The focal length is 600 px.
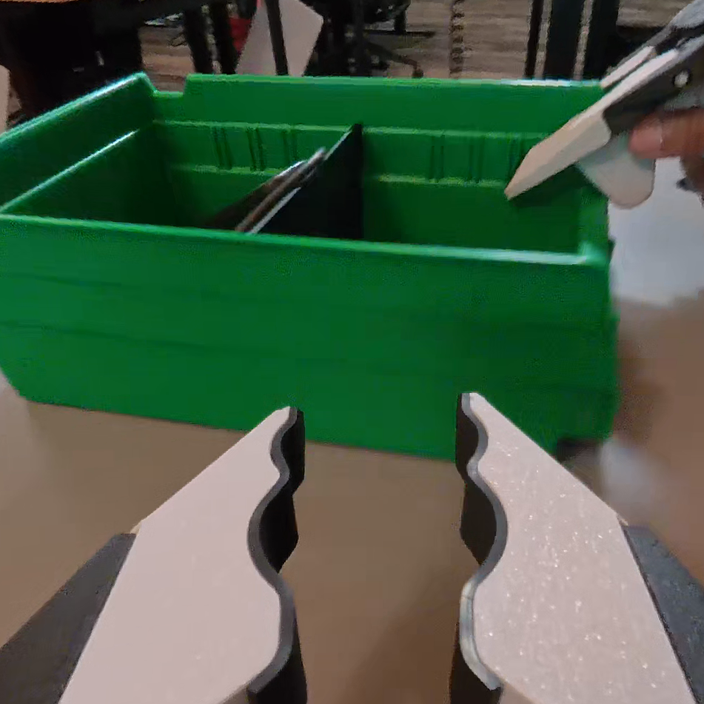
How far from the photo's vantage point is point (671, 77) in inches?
11.74

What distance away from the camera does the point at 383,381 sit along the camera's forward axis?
0.766ft

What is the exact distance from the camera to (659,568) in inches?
3.13

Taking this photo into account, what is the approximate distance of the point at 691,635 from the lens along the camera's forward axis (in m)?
0.07

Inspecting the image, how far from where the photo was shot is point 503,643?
0.07 metres

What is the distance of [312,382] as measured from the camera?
246mm

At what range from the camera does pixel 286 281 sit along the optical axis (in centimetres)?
21.6

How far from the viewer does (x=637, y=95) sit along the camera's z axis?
307 millimetres

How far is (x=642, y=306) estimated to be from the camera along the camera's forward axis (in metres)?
0.35
